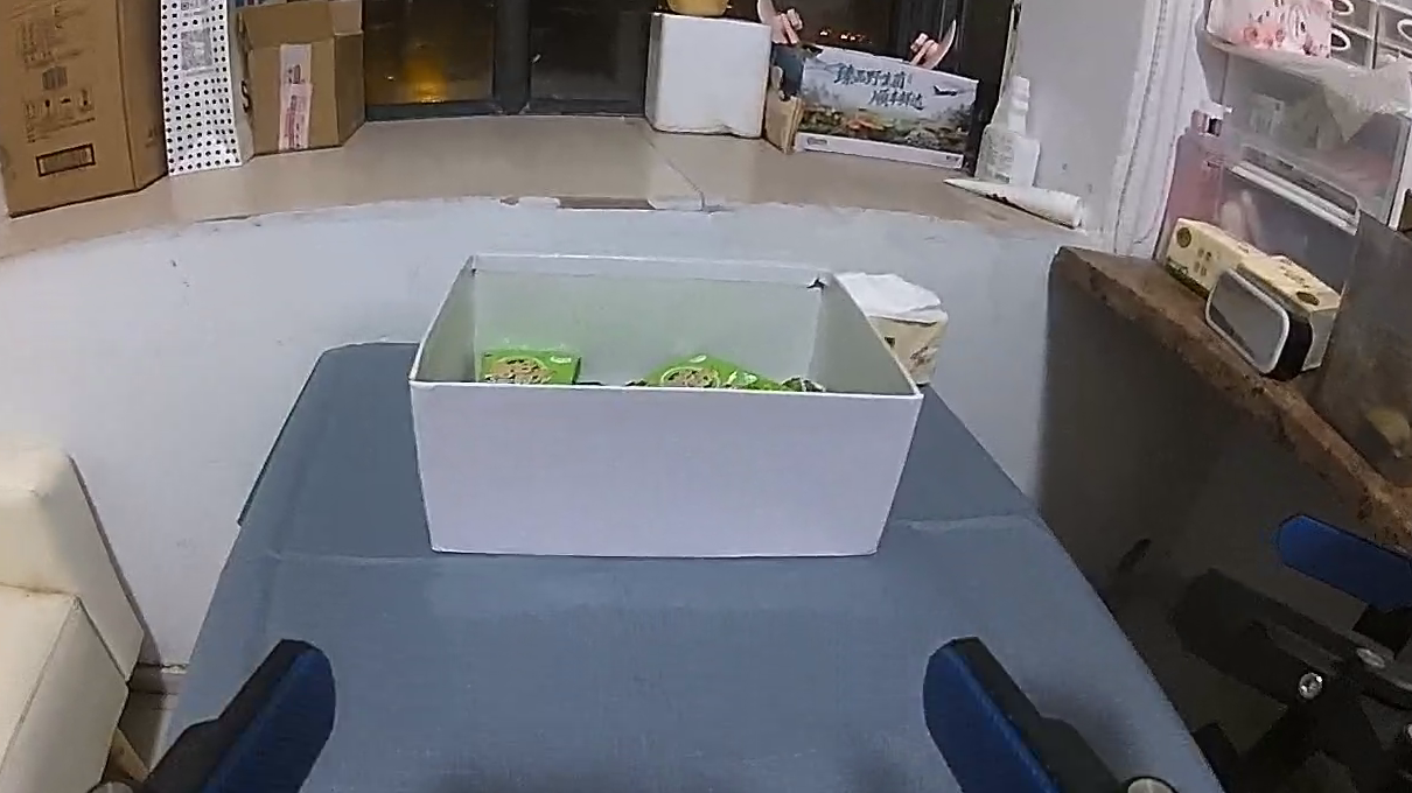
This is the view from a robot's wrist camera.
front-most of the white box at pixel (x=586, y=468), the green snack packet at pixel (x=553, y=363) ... white box
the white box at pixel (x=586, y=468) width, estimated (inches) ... 11.0
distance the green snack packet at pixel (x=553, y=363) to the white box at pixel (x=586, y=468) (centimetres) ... 17.7
